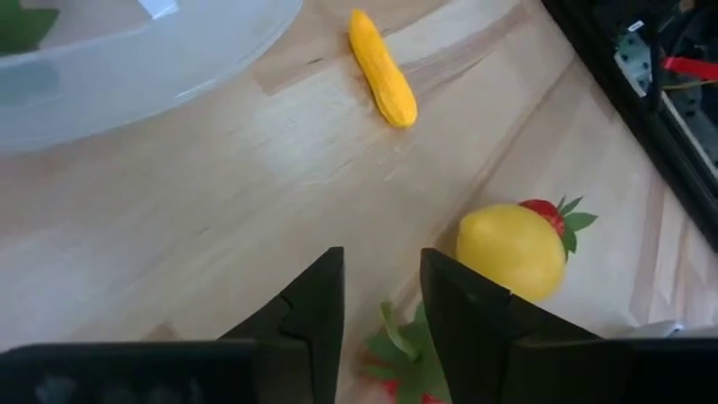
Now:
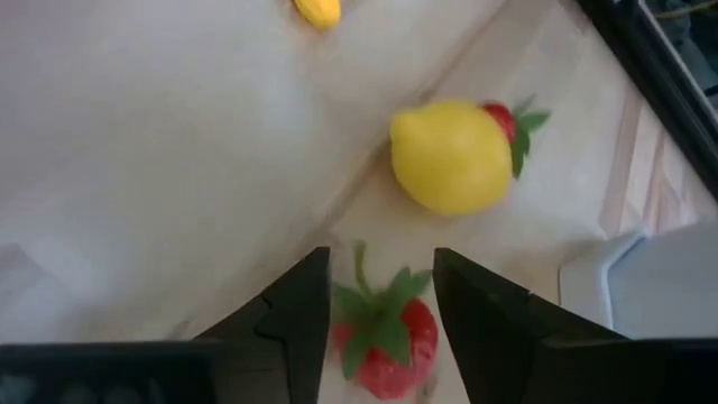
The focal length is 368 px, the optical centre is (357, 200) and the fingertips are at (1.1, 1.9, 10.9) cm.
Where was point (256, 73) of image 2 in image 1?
[346, 168]
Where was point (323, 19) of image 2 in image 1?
[403, 123]
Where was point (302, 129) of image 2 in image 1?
[382, 217]
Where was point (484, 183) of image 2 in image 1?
[541, 281]
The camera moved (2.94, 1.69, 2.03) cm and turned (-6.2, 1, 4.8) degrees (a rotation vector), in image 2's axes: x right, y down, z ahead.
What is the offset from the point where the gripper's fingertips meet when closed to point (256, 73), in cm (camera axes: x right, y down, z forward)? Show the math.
Match in image 1: (346, 168)
Lens distortion: small
Without the rotation = (346, 168) rotated by (6.2, -1, -4.8) degrees = (335, 129)
Disparity in x = 335 − 256 = 79 px
Pixels from centre = 335 − 357 = -22 px
Depth = (focal length × move right − pixels from centre × move ahead) / disparity = (368 × 2.94 − (-22) × 2.03) / 79 = (1081.92 − (-44.66)) / 79 = 1126.58 / 79 = 14.3 cm
Right of the camera = (x − centre x) × depth / focal length = (256 − 357) × 14.3 / 368 = -3.9 cm
Down from the camera = (y − centre y) × depth / focal length = (73 − 200) × 14.3 / 368 = -4.9 cm
Offset = (right, down, depth) − fingertips = (-3.9, -4.9, 14.3) − (1.1, 1.9, 10.9) = (-5.0, -6.8, 3.4) cm
Between the fingers? no
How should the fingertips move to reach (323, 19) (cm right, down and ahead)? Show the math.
Match in image 1: (403, 123)
Lens distortion: small
Without the rotation = (403, 123) rotated by (6.2, -1, -4.8) degrees = (389, 77)
Disparity in x = 389 − 323 = 66 px
Pixels from centre = 389 − 357 = 32 px
Depth = (focal length × move right − pixels from centre × move ahead) / disparity = (368 × 2.94 − 32 × 2.03) / 66 = (1081.92 − 64.96) / 66 = 1016.96 / 66 = 15.4 cm
Right of the camera = (x − centre x) × depth / focal length = (323 − 357) × 15.4 / 368 = -1.4 cm
Down from the camera = (y − centre y) × depth / focal length = (19 − 200) × 15.4 / 368 = -7.6 cm
Offset = (right, down, depth) − fingertips = (-1.4, -7.6, 15.4) − (1.1, 1.9, 10.9) = (-2.5, -9.5, 4.5) cm
Between the fingers? no
